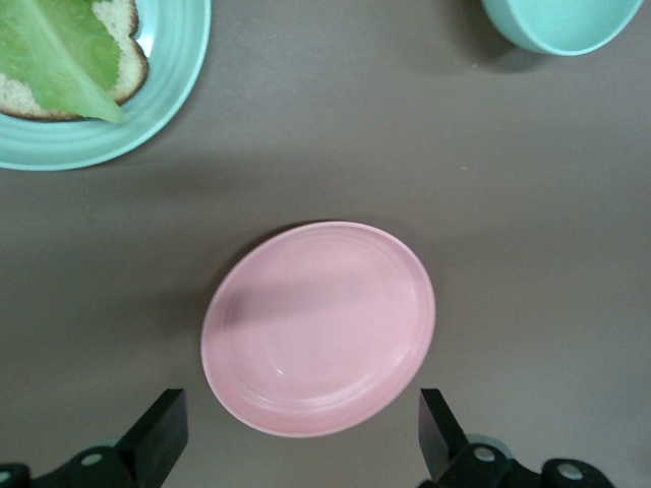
> Could you estimate how far point 563,450 is from the camera? [metres] Tell me briefly.
It's 0.521 m away.
> From where the camera is, is point 393,73 the more distant one compared to point 236,424? Write 1 for yes and 0 for no.
0
> What's the depth to point 547,84? [metres] Tell me briefly.
About 0.343 m.
> Point 239,439 vs point 422,27, which is nearer the lens? Tell me briefly.
Going with point 422,27.
> Estimate how far from the lens point 423,159 is. [metres] Tell me briefly.
Around 0.329 m.
> Judging from the image, how far is point 423,159 from point 239,439? [metres] Tell me briefly.
roughly 0.298 m
